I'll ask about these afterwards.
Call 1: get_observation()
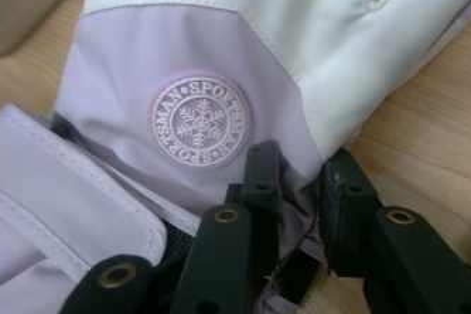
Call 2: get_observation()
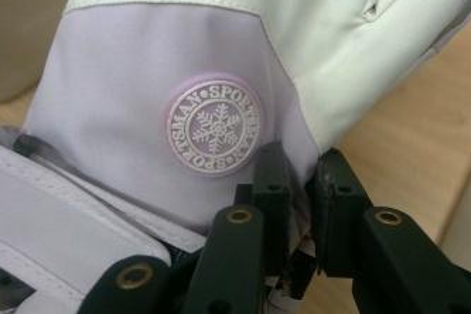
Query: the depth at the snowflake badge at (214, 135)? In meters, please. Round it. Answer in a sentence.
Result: The estimated depth of the snowflake badge at (214, 135) from the camera is 0.09m.
